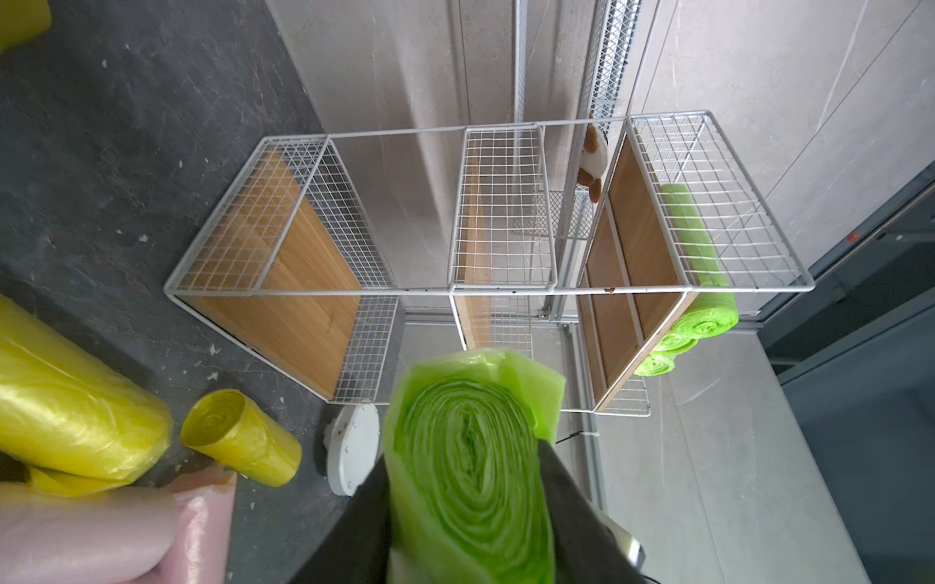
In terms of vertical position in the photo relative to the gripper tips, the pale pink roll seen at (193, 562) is further down.
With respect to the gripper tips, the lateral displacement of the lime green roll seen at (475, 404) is 0.2 cm right.
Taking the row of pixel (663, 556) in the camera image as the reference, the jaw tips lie above it.
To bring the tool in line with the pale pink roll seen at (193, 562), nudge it left.
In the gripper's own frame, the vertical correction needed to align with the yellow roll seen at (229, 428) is 14.5 cm down.
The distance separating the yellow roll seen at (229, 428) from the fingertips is 28.3 cm.
